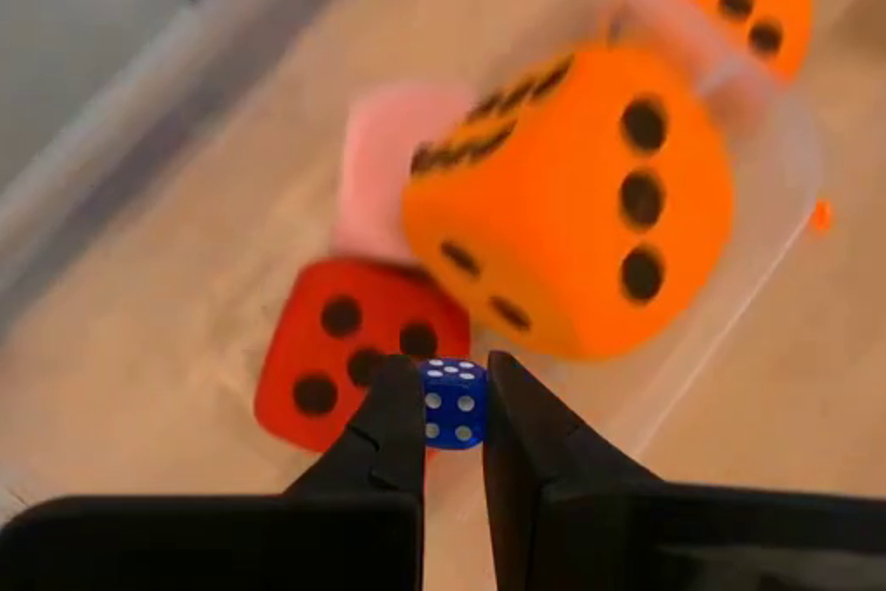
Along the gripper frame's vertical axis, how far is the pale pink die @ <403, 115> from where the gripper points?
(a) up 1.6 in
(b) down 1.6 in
(a) up 1.6 in

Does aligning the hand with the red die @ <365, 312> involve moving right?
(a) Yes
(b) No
(b) No

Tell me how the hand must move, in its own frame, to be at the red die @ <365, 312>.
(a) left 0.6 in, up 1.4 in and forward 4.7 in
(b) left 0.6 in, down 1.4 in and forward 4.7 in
(b) left 0.6 in, down 1.4 in and forward 4.7 in

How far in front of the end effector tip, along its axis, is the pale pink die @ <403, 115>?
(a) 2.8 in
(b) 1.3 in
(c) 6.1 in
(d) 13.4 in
(c) 6.1 in

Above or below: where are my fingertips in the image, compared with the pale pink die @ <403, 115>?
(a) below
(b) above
(a) below

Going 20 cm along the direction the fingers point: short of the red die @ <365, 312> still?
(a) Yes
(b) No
(b) No

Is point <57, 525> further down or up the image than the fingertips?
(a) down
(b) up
(a) down

